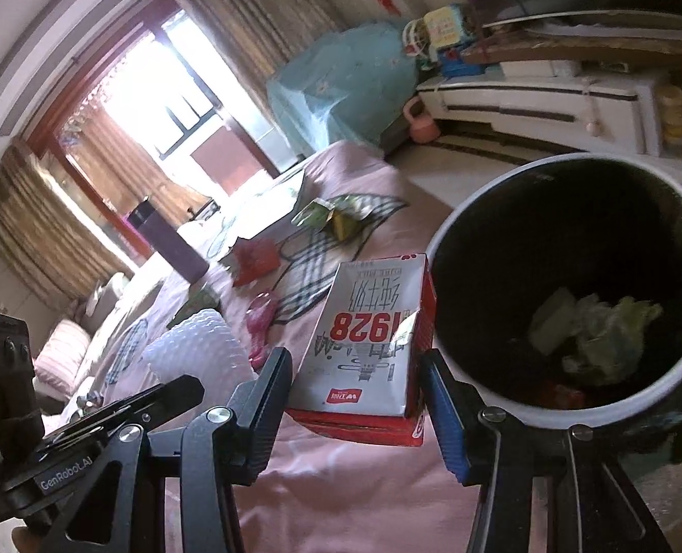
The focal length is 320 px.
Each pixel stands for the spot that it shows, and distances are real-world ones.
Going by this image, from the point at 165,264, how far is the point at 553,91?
1988 mm

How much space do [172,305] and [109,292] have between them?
206.2 cm

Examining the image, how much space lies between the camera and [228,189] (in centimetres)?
363.4

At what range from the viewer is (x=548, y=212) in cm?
21.6

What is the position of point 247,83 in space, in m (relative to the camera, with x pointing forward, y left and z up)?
(1.965, 0.715, 1.432)

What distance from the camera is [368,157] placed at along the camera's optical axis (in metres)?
0.561

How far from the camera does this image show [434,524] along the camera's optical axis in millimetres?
111

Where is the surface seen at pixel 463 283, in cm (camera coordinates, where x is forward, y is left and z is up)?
(21.9, -8.9, -0.5)

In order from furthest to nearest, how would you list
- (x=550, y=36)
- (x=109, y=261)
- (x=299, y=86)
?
(x=109, y=261)
(x=299, y=86)
(x=550, y=36)

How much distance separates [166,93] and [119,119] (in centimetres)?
66.2

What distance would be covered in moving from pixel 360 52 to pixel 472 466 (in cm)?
185.6

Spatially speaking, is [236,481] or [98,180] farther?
[98,180]

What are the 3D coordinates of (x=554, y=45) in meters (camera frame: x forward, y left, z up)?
(0.561, -0.604, 0.664)

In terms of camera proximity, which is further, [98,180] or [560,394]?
[98,180]

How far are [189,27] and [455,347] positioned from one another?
9.609 ft

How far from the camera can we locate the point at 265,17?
1758 millimetres

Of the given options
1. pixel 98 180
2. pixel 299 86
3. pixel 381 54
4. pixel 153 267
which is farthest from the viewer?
pixel 98 180

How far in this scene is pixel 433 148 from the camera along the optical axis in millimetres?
1489

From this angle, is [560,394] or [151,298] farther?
[151,298]

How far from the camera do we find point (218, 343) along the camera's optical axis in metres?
0.154

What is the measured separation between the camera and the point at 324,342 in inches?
4.88

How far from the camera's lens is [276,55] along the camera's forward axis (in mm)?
1955

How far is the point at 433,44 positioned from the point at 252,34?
1.506 meters
